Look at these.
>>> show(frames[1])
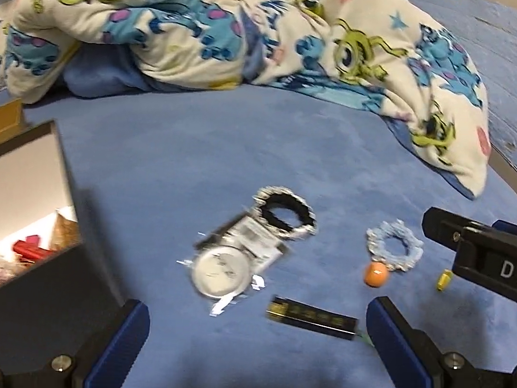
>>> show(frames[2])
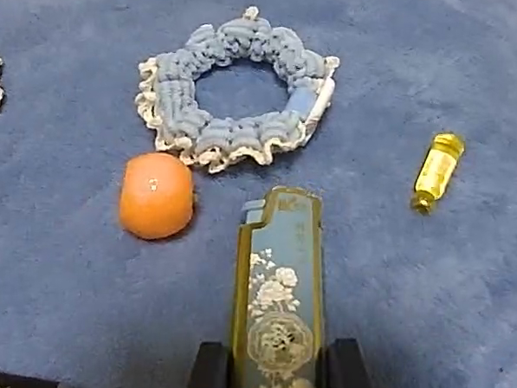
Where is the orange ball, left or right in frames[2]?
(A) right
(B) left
B

